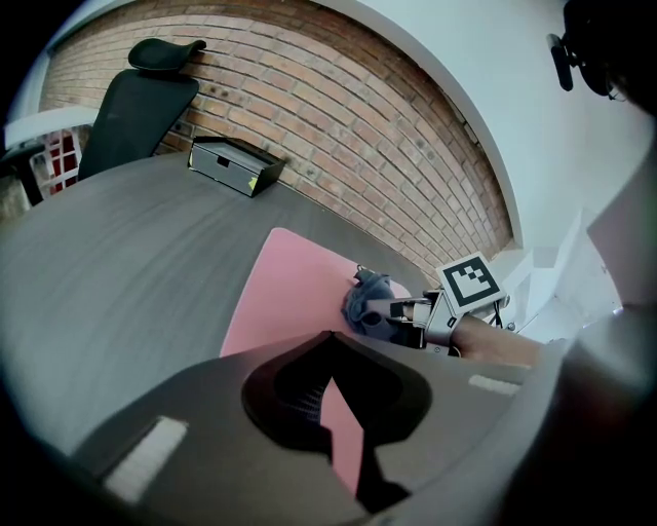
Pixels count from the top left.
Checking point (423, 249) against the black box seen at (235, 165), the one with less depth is the black box seen at (235, 165).
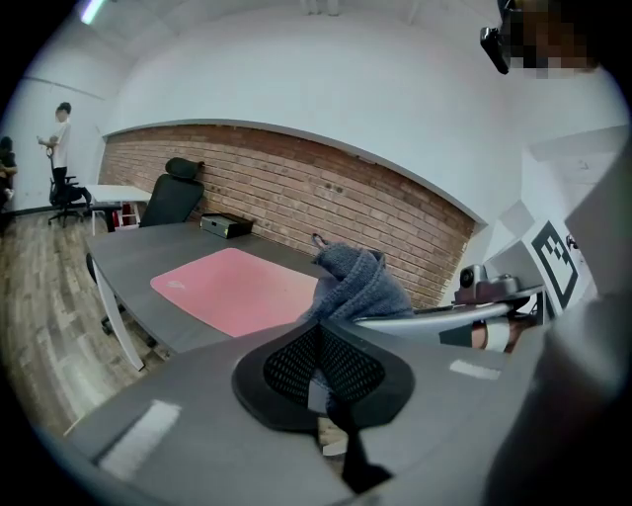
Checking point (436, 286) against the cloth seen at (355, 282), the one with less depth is the cloth seen at (355, 282).
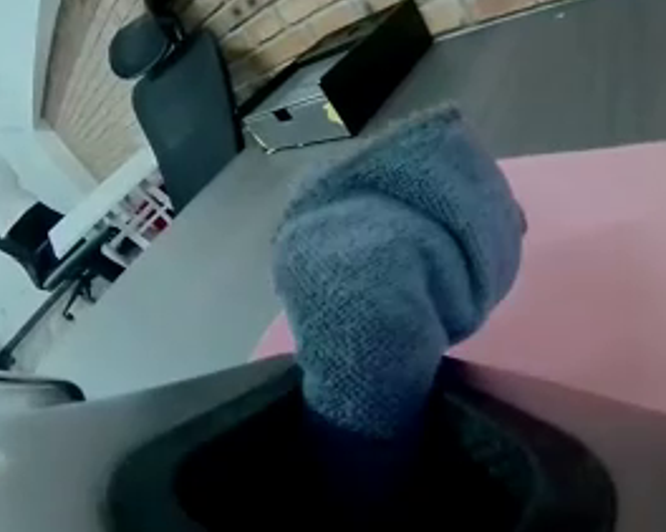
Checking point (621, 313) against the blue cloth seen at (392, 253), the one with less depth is the blue cloth seen at (392, 253).
